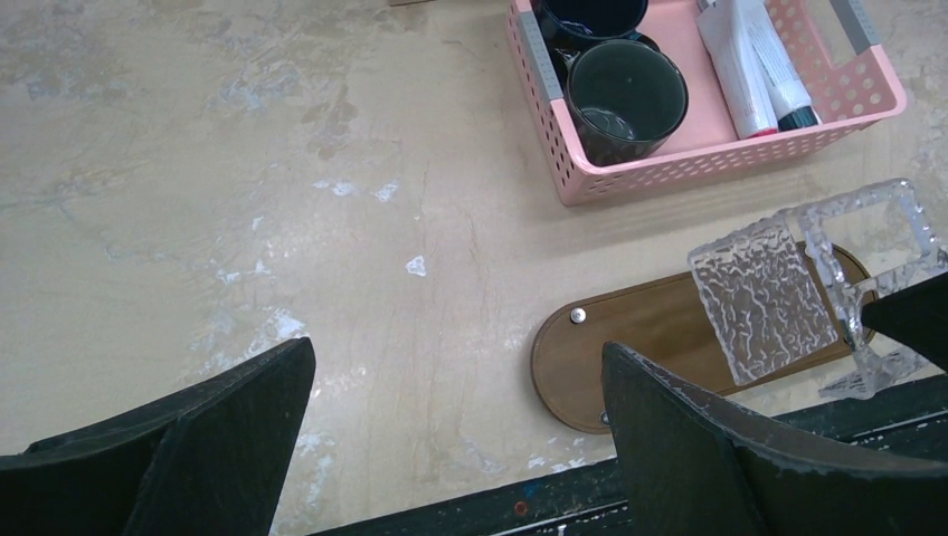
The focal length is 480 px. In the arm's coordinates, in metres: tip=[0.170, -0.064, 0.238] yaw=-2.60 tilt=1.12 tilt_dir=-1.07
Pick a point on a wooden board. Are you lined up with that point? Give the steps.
Wooden board: at (650, 317)
Spot straight below the gripper: (441, 384)
Error right in the picture ≈ 0.161 m
Error up in the picture ≈ 0.052 m
Picture right, in the arm's axes = (cos(yaw), sin(yaw)) = (cos(-2.60), sin(-2.60)) = (-0.857, -0.516)
Picture up, in the arm's axes = (-sin(yaw), cos(yaw)) = (0.516, -0.857)
Move = error right * picture right + error up * picture up = 0.161 * (-0.857, -0.516) + 0.052 * (0.516, -0.857) = (-0.111, -0.128) m
New position = tip + move = (0.170, -0.064) + (-0.111, -0.128) = (0.059, -0.192) m
Length of the move = sqrt((-0.111)^2 + (-0.128)^2) = 0.169 m
Lined up (within 0.02 m)? 0.169 >= 0.02, so no
